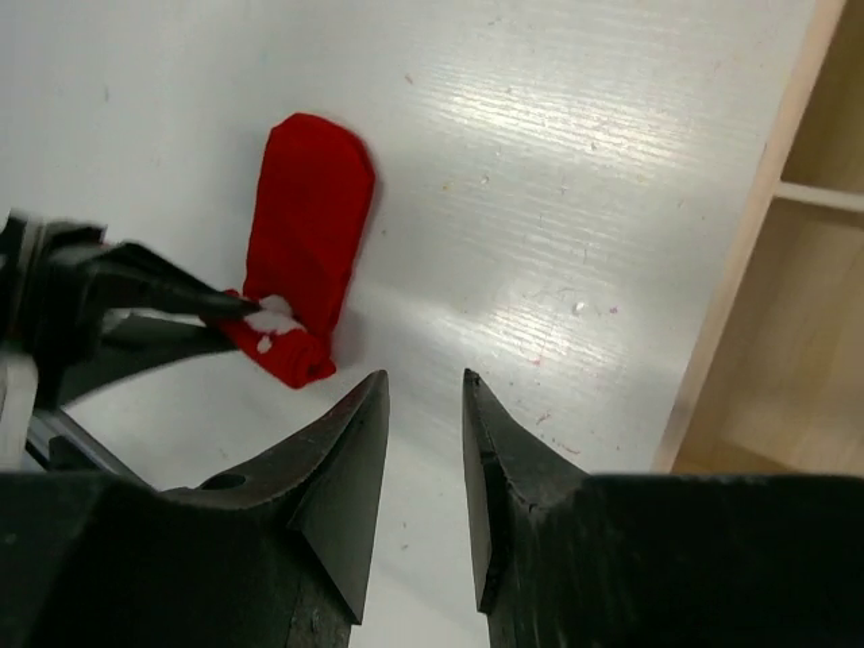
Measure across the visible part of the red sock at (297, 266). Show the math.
Physical size: about 13.2 cm
Opposite edges: (269, 372), (336, 126)
Apparent size = sqrt((336 - 269)^2 + (372 - 126)^2) = 255 px
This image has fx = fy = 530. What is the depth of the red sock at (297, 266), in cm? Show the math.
Depth = focal length * physical size / apparent size = 530 * 13.2 / 255 = 27.4 cm
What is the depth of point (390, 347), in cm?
28.4
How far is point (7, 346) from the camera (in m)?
0.199
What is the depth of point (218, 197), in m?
0.338
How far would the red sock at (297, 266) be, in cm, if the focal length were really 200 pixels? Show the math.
Depth = focal length * physical size / apparent size = 200 * 13.2 / 255 = 10.4 cm
